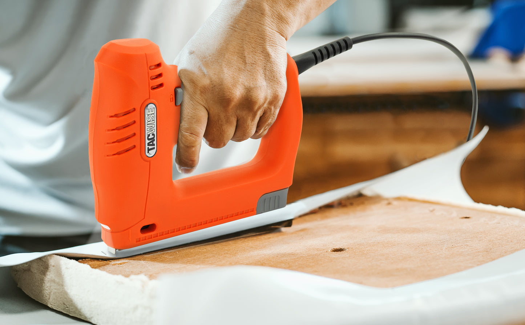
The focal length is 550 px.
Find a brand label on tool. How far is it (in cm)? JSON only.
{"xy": [150, 129], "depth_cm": 40.4}
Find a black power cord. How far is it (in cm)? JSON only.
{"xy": [348, 43], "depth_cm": 50.5}
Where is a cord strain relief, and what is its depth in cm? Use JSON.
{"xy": [322, 53], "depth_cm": 49.3}
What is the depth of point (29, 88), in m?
0.476
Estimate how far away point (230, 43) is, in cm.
41.5
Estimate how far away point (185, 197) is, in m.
0.442
